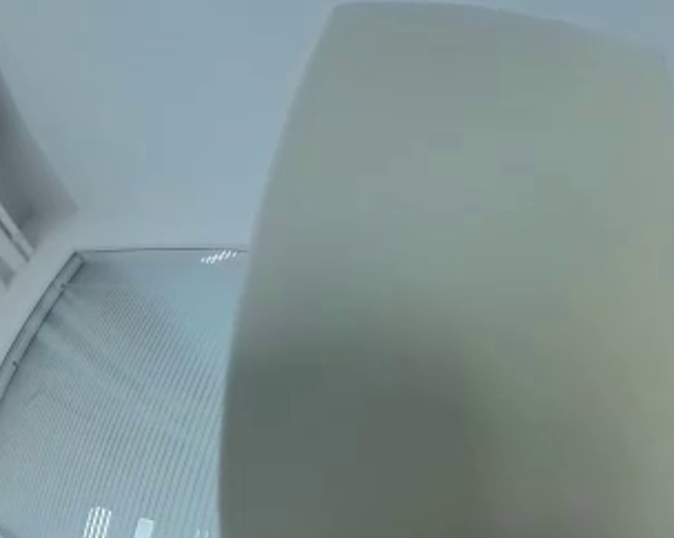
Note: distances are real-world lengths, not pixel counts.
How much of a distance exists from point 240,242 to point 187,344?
0.395m

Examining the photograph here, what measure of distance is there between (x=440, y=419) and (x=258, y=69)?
3.248 feet

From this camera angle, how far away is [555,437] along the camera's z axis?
0.131 feet

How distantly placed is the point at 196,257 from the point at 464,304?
4.248 ft

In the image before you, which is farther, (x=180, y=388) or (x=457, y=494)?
(x=180, y=388)

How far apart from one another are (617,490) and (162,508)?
36.62 inches

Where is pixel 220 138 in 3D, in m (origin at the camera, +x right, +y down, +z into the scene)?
(-0.335, -0.374, 0.990)

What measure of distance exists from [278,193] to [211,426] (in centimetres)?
86.8

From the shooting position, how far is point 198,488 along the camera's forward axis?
26.72 inches

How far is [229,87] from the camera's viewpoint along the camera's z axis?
35.35 inches

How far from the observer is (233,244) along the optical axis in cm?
122.8

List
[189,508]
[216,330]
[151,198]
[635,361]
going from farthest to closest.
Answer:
1. [151,198]
2. [216,330]
3. [189,508]
4. [635,361]

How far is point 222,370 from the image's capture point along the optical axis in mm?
887

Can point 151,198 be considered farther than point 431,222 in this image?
Yes

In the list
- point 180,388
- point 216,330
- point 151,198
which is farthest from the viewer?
point 151,198

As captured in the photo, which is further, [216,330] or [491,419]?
[216,330]

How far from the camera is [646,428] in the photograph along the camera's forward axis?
0.117 feet

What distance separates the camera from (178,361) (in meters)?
0.937

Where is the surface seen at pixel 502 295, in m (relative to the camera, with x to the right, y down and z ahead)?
(0.027, 0.004, 0.050)

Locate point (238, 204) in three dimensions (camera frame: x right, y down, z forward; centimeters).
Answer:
(-31.2, -20.6, 111.9)

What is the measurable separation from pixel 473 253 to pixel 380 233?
1.7 cm

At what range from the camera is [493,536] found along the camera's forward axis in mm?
37

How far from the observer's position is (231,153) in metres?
1.013
